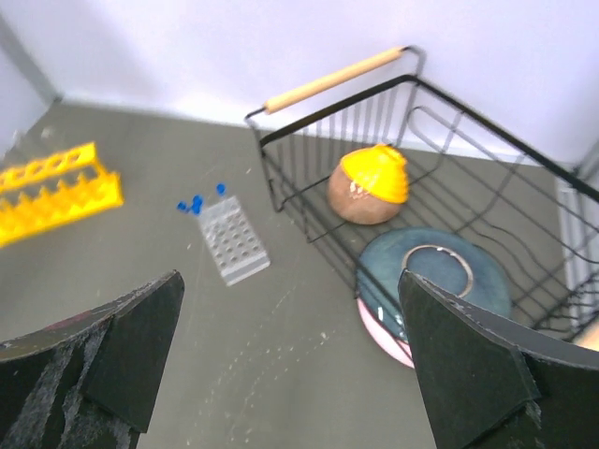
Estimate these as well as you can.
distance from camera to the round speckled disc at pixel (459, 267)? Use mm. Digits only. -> 502
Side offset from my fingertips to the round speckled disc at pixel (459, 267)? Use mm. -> right 224
